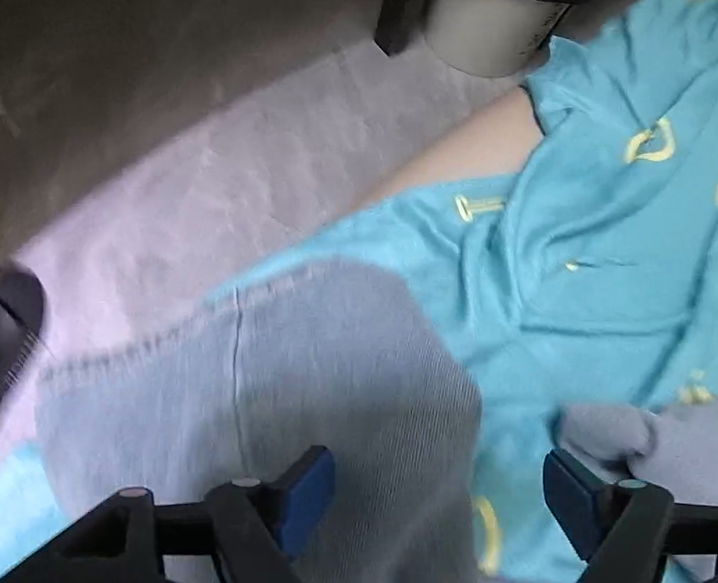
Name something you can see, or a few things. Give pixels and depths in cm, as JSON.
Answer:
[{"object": "blue cloth", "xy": [623, 251], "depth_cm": 30.2}]

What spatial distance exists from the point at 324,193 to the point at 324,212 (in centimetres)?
3.0

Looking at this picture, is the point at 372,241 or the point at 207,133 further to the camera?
the point at 207,133

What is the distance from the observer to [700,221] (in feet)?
1.054

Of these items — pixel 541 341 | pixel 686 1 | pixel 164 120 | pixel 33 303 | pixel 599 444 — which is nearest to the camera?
pixel 599 444

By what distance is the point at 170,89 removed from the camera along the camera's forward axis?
2.416 feet

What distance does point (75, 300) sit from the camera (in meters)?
0.634

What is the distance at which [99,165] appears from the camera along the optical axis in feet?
2.263

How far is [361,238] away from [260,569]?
0.840ft

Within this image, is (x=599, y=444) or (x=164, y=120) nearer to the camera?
(x=599, y=444)

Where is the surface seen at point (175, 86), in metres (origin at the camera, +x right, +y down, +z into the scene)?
(-0.297, -0.322, 0.739)

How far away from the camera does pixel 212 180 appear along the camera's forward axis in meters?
0.702

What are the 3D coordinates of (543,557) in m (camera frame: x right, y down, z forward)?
(0.098, 0.146, 0.245)

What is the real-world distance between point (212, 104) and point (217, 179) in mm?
134

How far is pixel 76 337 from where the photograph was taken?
62.2 centimetres

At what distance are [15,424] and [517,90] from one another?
0.709m

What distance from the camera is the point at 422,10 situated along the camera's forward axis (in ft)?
2.500

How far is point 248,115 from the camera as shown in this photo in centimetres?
73.7
